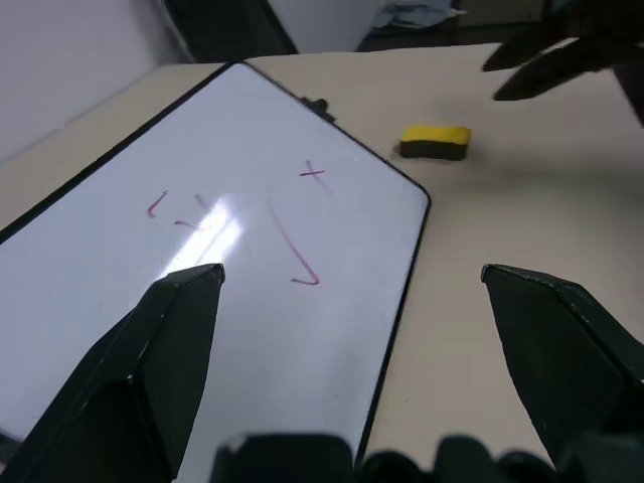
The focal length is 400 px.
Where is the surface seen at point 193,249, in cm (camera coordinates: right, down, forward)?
(-6.8, 0.3, 21.2)

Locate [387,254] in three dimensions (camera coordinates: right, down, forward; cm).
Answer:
(4.5, 0.7, 27.3)

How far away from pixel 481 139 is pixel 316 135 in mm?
194

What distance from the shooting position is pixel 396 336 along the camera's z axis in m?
0.250

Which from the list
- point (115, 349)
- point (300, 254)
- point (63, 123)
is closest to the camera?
point (115, 349)

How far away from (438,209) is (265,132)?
15.6 centimetres

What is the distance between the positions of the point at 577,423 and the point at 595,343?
15 mm

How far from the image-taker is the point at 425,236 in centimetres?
31.3

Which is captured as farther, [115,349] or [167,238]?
[167,238]

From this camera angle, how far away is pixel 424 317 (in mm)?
259

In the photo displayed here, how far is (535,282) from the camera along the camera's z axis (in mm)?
81

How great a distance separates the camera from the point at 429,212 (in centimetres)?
31.9

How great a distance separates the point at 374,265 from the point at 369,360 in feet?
0.214

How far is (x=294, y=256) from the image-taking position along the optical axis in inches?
9.40

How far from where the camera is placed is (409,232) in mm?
294

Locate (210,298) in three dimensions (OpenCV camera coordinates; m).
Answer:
(-0.027, 0.013, 0.095)

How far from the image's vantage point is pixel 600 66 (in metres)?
0.290

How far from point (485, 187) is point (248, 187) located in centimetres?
21.3

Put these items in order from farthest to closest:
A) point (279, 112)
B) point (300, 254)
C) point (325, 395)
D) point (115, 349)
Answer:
point (279, 112), point (300, 254), point (325, 395), point (115, 349)

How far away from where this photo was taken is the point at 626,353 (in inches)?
2.42

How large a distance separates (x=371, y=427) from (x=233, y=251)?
119 mm

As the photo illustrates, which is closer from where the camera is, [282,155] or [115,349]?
[115,349]

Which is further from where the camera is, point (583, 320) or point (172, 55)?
point (172, 55)
